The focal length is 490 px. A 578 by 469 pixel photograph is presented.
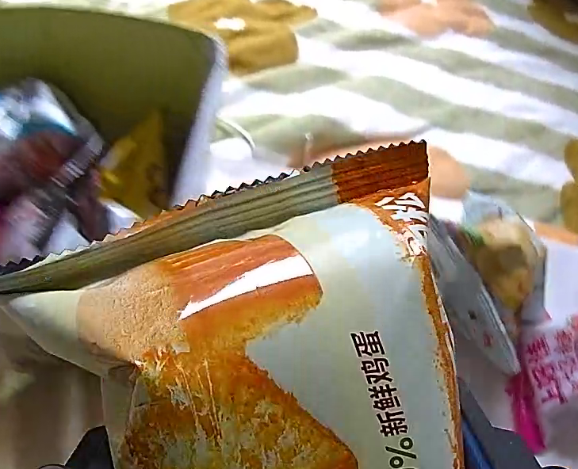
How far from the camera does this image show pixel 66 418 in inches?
9.28

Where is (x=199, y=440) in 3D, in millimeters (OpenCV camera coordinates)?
(-15, 33, 72)

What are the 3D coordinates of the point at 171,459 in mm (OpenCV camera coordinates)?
(-19, 36, 72)

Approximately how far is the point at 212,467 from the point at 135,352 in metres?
0.023

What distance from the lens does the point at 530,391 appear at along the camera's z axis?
0.302 metres

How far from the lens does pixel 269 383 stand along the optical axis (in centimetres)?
7.6

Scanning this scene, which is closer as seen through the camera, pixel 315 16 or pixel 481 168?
pixel 481 168

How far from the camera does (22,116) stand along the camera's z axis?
0.822 ft

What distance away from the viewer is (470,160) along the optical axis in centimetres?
68.2

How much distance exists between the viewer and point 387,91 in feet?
2.363

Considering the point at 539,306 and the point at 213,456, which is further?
the point at 539,306

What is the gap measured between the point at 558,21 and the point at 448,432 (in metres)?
1.199

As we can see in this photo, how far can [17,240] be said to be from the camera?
0.634 feet

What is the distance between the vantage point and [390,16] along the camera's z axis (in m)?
0.830

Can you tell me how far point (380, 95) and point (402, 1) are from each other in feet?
0.967

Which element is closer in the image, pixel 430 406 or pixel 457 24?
pixel 430 406

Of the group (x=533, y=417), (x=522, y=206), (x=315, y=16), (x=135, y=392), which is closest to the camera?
(x=135, y=392)

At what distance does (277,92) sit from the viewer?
676mm

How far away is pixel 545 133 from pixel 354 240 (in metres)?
0.794

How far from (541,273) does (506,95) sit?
58.6 centimetres

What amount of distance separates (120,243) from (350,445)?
0.059m

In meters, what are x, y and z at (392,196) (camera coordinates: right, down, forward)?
(0.022, -0.008, 0.100)

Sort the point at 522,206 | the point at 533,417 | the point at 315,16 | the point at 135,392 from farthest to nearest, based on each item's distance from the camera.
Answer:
the point at 315,16, the point at 522,206, the point at 533,417, the point at 135,392
